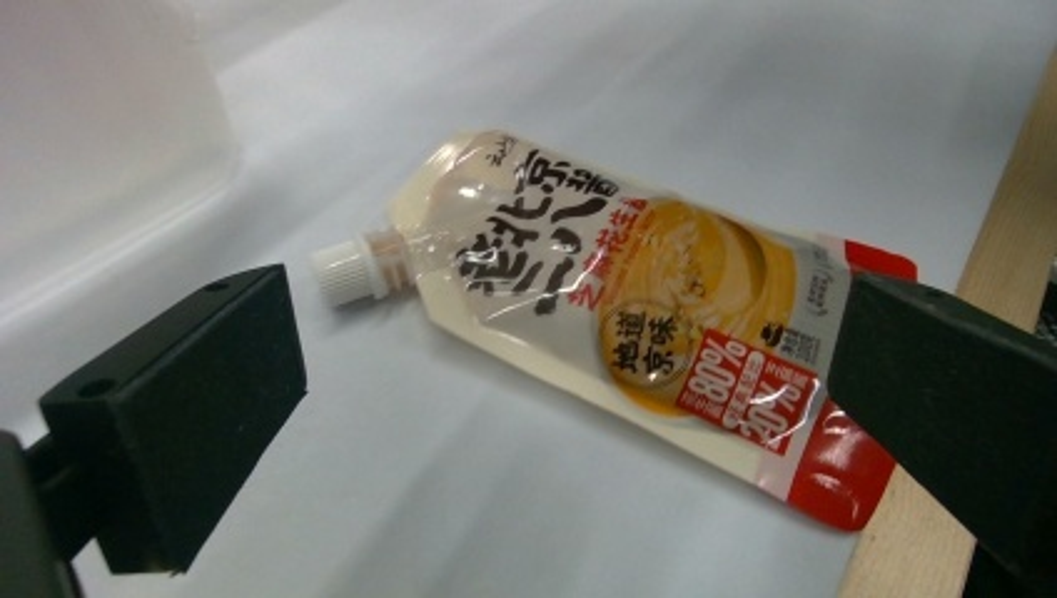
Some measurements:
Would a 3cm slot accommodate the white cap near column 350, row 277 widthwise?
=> Yes
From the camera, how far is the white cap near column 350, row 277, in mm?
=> Estimated at 155mm.
